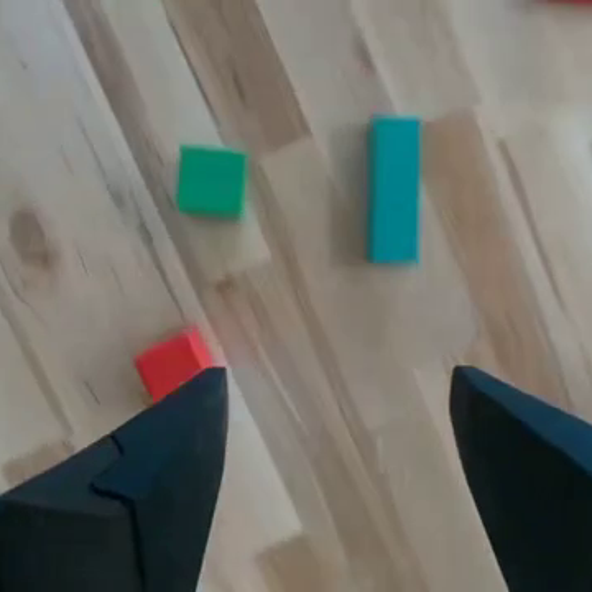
In the real world, how wide is the small green block at <212, 166>? -> Around 0.030 m across.
Estimate the camera's range to the small green block at <212, 166>. -> The small green block at <212, 166> sits about 0.244 m away.
